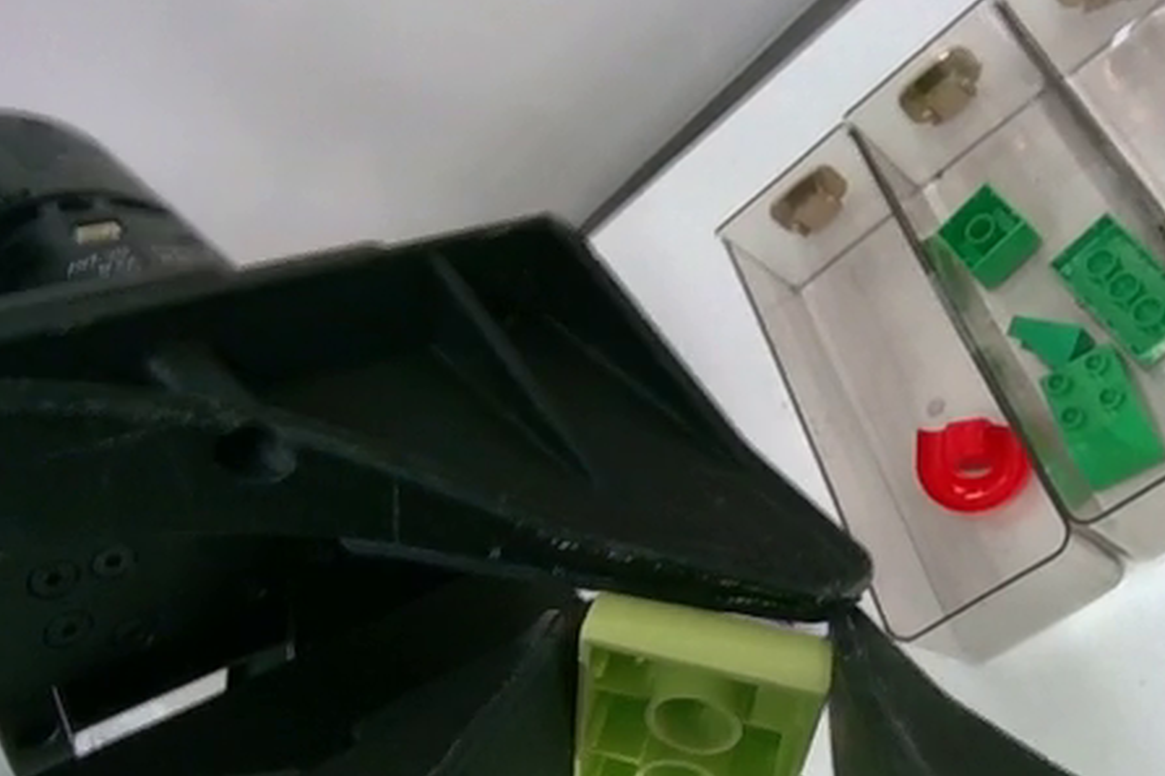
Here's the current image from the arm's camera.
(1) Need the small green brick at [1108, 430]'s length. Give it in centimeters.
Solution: 4.8 cm.
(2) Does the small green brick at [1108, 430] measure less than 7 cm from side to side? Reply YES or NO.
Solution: YES.
